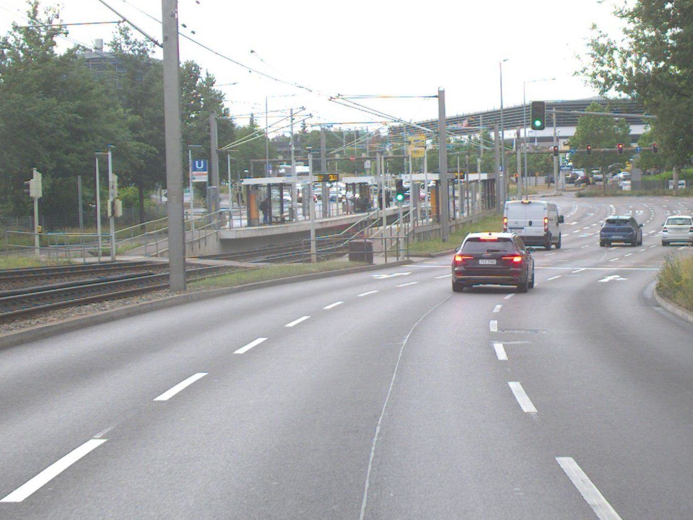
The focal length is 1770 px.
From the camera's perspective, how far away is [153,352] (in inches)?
856

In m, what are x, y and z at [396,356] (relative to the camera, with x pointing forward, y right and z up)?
(21.22, 0.59, -1.15)

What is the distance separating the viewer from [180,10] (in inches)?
1523

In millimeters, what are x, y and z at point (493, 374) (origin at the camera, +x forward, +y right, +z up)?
(18921, 1576, -1217)

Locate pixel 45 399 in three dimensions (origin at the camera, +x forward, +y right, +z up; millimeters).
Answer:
(15830, -2686, -1234)

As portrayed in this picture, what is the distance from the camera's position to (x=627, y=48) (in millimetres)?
37286

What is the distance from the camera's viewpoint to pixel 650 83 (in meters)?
36.8

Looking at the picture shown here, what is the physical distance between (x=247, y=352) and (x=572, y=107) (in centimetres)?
4329

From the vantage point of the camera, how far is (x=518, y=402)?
15687 mm

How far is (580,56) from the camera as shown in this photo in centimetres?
3916

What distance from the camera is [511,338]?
2492cm

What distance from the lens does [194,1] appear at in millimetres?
39063

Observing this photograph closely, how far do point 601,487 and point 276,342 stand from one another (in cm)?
1328

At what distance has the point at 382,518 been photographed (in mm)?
9469
